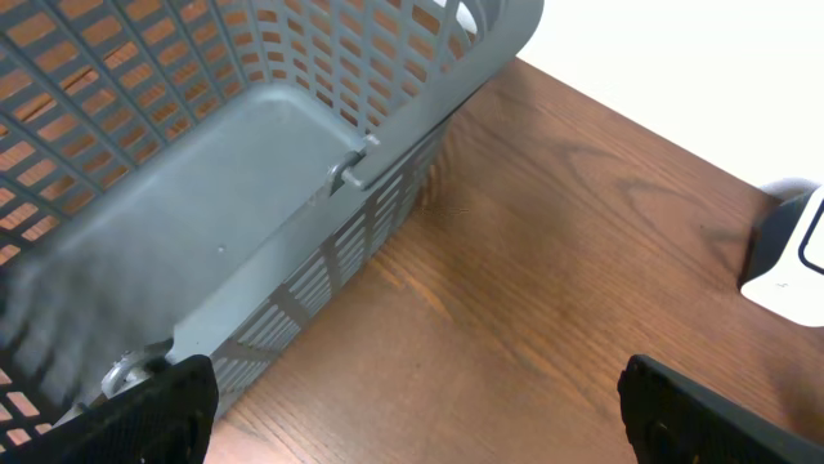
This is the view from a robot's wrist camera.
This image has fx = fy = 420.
1. Is 68 centimetres more than the distance from the fingertips to the grey basket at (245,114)?
yes
